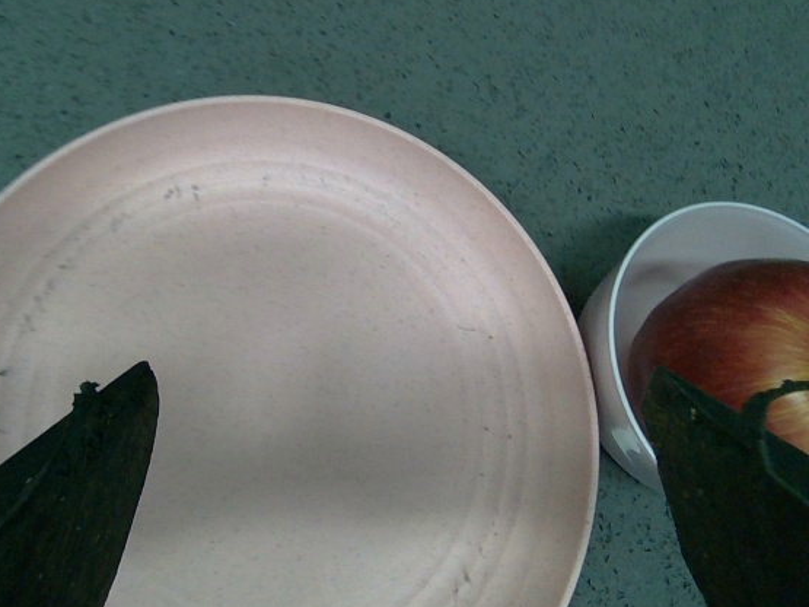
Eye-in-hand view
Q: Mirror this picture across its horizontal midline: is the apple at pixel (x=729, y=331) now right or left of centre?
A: right
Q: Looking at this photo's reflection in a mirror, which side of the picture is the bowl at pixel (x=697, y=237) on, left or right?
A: left
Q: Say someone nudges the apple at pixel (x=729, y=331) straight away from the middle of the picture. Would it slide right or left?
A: right
